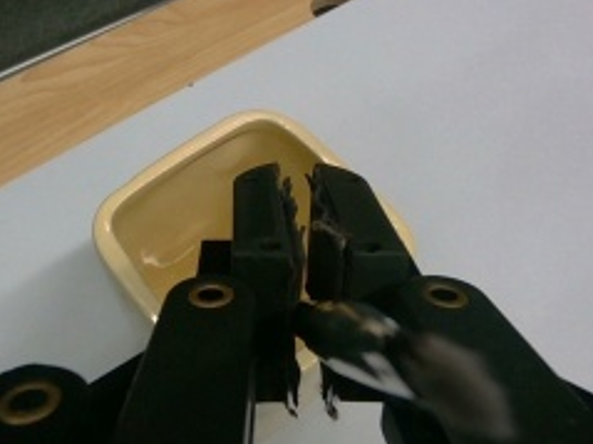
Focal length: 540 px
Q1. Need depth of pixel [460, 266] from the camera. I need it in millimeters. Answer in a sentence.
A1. The camera is separated from pixel [460, 266] by 293 mm.

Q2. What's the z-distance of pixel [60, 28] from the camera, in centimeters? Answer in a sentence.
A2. Relative to the camera, pixel [60, 28] sits at a depth of 118 cm.

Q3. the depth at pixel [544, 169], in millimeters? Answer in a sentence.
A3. The distance between the lens and pixel [544, 169] is 331 mm.

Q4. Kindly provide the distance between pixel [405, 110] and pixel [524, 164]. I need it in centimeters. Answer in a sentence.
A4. The direct distance between pixel [405, 110] and pixel [524, 164] works out to 8 cm.

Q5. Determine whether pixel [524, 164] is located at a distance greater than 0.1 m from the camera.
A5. Yep.

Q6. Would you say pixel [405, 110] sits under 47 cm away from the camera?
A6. Yep.

